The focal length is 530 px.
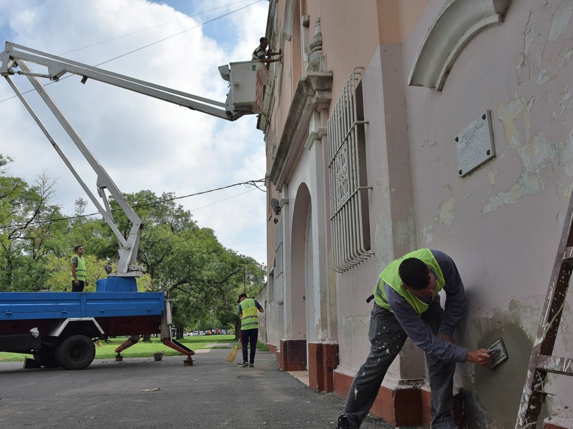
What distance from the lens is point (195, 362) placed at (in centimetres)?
1307

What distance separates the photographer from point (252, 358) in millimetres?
11323

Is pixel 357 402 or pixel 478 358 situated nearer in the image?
pixel 478 358

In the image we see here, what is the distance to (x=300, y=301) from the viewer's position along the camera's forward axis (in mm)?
9944

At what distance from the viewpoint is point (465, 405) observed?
3505 mm

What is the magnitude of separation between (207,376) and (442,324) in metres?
6.43

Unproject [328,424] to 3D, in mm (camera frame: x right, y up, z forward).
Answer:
(336, -1708, 4307)

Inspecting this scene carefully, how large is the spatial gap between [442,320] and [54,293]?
9335mm

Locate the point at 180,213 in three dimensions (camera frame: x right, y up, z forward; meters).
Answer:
(-9.44, 0.06, 47.23)

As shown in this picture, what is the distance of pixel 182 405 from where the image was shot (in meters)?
5.65

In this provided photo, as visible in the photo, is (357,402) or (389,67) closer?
(357,402)

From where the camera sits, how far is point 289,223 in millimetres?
10117

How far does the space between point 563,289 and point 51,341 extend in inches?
431

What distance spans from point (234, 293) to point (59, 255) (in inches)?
506

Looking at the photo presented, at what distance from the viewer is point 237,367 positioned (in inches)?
447

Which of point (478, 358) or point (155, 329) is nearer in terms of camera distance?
point (478, 358)

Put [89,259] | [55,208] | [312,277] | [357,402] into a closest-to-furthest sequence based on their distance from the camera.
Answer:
[357,402], [312,277], [89,259], [55,208]

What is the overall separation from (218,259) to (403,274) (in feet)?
106

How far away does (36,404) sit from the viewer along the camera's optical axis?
5.91 metres

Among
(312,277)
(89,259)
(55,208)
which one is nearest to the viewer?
(312,277)

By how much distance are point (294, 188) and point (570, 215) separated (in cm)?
760

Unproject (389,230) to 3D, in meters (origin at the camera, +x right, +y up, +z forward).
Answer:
(0.85, -0.14, 4.39)

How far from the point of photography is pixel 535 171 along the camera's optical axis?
281 centimetres
